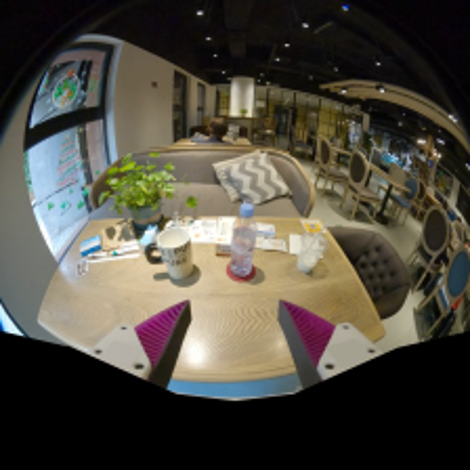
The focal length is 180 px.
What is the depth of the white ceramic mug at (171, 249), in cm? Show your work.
Real span ≈ 13.5 cm
Edge pixels: (157, 236), (192, 270)
Apparent span = √((192 − 157)² + (270 − 236)²) = 49 px
Distance = focal length × real span ÷ apparent span = 180 × 13.5 ÷ 49 = 49.6 cm
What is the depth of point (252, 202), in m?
1.350
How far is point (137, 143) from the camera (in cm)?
193.5
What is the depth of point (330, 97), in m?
4.059
